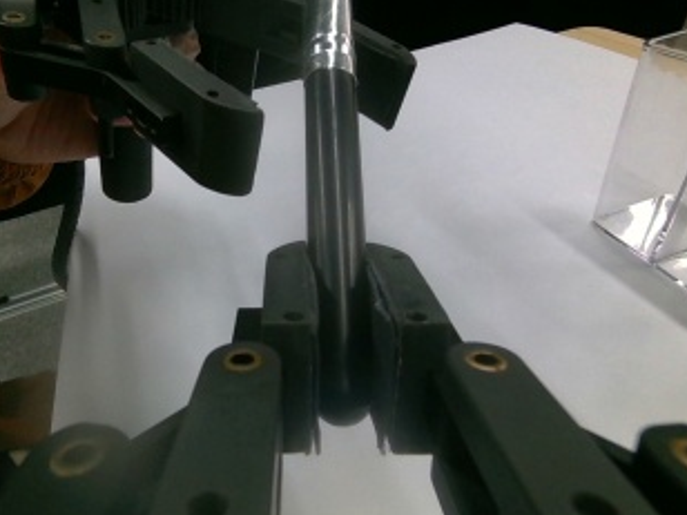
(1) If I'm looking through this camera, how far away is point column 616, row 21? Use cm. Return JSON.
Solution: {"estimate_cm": 109}
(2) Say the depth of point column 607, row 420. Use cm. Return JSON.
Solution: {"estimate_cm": 20}
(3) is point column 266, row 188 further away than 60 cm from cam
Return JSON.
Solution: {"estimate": false}
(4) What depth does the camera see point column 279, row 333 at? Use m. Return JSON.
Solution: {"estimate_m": 0.07}
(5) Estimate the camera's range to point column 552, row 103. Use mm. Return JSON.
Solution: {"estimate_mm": 412}
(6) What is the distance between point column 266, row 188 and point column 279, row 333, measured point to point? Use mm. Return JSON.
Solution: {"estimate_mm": 287}
